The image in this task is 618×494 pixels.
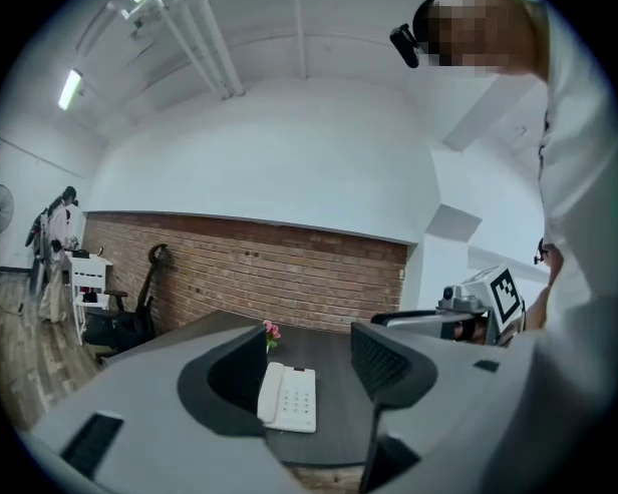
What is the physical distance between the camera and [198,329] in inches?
24.84

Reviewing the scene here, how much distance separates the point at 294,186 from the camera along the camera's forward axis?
3.063ft

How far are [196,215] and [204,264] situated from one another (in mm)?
381

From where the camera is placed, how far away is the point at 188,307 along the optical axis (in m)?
0.999

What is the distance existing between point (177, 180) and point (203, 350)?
5.169 feet

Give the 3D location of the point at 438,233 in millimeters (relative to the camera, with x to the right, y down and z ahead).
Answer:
(832, -87, 797)

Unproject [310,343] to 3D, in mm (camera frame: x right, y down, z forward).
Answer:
(10, 532, 748)

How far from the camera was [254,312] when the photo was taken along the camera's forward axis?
981 millimetres

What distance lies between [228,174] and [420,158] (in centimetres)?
137.6

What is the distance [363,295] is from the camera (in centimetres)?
97.1

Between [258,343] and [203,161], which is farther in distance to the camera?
[203,161]

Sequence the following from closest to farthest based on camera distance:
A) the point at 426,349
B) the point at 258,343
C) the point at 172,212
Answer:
the point at 426,349, the point at 258,343, the point at 172,212

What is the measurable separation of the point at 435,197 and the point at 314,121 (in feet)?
3.356

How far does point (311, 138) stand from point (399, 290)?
1266mm

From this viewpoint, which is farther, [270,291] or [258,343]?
[270,291]

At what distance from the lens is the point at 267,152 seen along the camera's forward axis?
975mm

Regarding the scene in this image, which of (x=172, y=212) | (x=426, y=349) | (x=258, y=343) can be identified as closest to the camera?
(x=426, y=349)

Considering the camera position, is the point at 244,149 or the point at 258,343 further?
the point at 244,149

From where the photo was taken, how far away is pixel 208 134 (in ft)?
3.417

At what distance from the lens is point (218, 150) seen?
3.303 ft

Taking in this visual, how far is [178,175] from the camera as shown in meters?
1.004

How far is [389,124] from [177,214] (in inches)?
79.24

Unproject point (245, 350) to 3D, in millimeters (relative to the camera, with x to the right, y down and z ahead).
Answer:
(-33, 53, 65)
